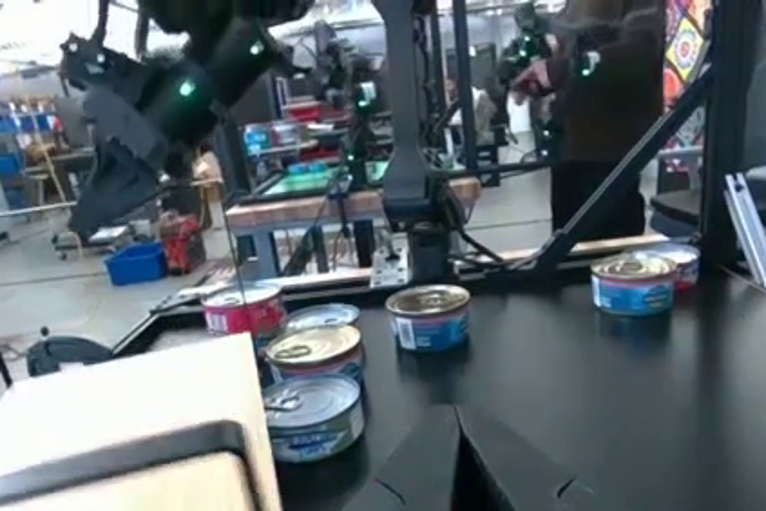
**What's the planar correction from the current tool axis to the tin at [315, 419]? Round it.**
It's 3 inches to the left and 6 inches down in the gripper's frame.

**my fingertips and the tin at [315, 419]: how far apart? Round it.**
13 inches, roughly.

